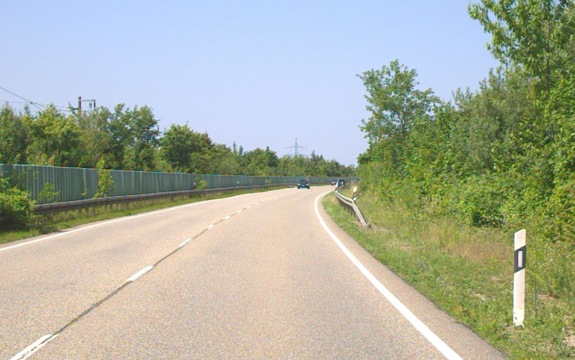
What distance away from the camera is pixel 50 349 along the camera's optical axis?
13398mm

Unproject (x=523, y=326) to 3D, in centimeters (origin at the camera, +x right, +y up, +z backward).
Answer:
(258, -158, -1657)

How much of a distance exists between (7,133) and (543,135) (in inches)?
1070

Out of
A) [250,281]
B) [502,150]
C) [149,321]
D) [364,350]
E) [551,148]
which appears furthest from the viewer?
[502,150]

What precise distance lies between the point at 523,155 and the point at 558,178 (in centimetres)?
651

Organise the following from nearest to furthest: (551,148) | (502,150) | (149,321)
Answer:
(149,321), (551,148), (502,150)

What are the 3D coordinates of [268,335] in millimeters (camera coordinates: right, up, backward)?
(-188, -1520, -14952)

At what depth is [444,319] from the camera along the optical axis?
17.1 m

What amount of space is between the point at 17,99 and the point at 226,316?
47212 millimetres

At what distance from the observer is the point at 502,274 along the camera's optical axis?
27.5 m

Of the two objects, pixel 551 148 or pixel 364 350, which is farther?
pixel 551 148

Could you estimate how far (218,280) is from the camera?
22.8 m

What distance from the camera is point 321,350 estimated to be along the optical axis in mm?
13802

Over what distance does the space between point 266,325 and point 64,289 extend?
17.0ft

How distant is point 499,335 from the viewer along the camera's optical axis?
1534cm

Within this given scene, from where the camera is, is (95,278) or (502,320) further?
(95,278)

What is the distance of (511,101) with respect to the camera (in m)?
41.0

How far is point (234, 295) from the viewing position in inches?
787

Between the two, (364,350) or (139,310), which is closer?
(364,350)

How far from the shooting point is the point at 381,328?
16044mm

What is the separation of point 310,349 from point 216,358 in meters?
1.18

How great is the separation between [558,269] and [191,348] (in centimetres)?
1178

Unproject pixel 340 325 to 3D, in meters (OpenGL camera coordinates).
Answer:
(0.57, -1.54, -16.24)
